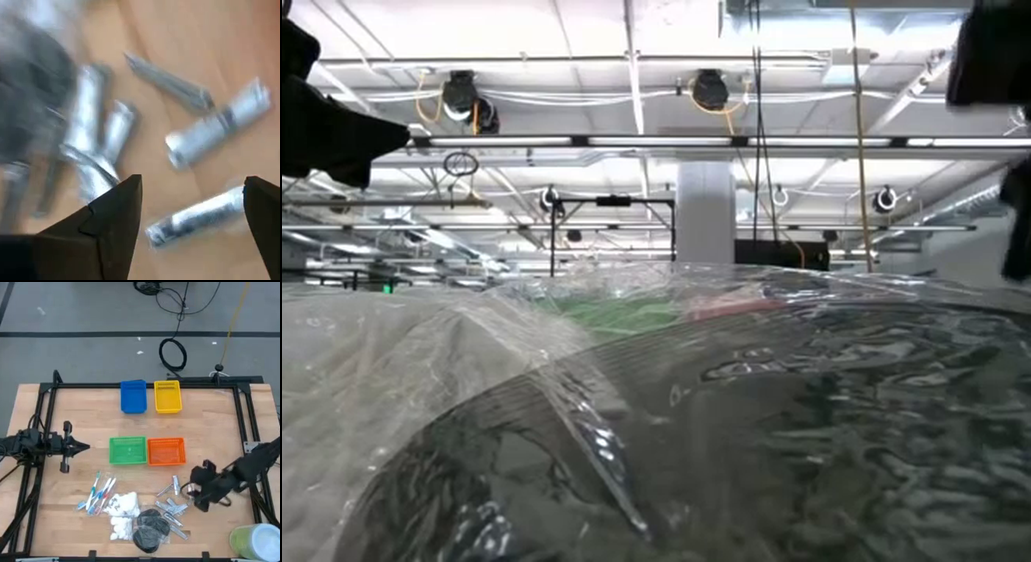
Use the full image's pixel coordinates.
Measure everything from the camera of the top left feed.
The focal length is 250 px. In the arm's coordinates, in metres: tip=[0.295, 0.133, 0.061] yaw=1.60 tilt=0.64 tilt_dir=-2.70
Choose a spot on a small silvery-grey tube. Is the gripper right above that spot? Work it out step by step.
Small silvery-grey tube: pixel (194, 216)
Spot straight below the gripper: (210, 189)
Error right in the picture: about -0.011 m
Error up in the picture: about -0.018 m
Picture right, in the arm's axes = (cos(yaw), sin(yaw)) = (cos(1.60), sin(1.60)) = (-0.029, 1.000)
Picture up, in the arm's axes = (-sin(yaw), cos(yaw)) = (-1.000, -0.029)
Move = error right * picture right + error up * picture up = -0.011 * (-0.029, 1.000) + (-0.018) * (-1.000, -0.029) = (0.018, -0.010) m
Goal = tip + move = (0.295, 0.133) + (0.018, -0.010) = (0.313, 0.123) m
Length of the move = sqrt(0.018^2 + (-0.010)^2) = 0.021 m
Lined up (within 0.02 m)? 0.021 >= 0.02, so no
